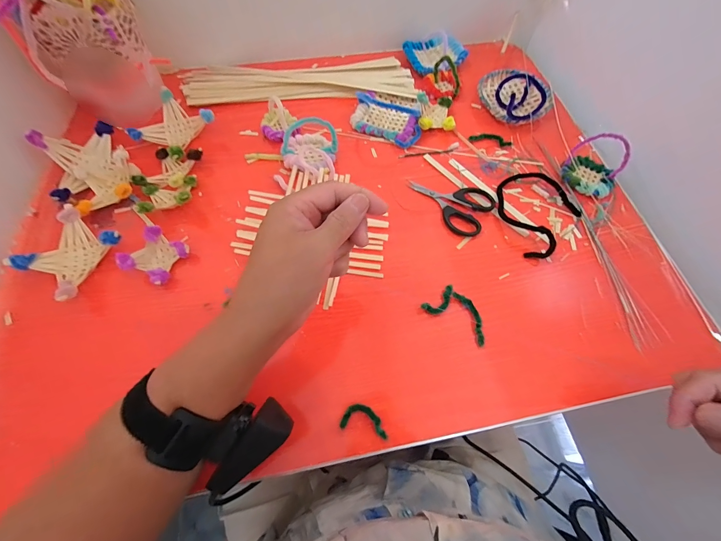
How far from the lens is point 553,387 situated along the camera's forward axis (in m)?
0.305

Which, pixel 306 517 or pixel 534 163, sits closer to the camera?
pixel 306 517

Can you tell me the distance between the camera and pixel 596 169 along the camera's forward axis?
0.417 meters

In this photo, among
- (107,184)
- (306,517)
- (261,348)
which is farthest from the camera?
(107,184)

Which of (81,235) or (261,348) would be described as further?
(81,235)

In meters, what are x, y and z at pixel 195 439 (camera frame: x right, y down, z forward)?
(-0.110, 0.113, 0.204)

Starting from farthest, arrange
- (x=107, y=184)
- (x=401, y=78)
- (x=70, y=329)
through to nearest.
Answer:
(x=401, y=78) > (x=107, y=184) > (x=70, y=329)

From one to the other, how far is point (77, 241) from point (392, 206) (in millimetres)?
375

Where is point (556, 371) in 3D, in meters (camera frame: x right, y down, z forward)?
(0.201, 0.104, 0.312)

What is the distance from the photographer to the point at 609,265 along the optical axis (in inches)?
14.35

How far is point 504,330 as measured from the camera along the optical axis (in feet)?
1.072

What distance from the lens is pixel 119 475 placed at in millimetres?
180

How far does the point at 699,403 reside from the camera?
225 millimetres

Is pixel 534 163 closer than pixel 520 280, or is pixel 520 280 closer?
pixel 520 280

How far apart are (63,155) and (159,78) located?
0.181 meters

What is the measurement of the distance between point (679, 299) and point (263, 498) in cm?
57.8

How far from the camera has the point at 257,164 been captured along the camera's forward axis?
42.1 centimetres

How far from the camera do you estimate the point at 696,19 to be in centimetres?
31.4

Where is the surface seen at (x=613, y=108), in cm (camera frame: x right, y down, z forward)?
(38.0, -24.3, 45.7)

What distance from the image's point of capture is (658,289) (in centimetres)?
36.0

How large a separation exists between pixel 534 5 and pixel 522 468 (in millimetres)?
755

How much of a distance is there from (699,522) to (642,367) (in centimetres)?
23.4

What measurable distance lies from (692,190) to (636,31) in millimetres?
217
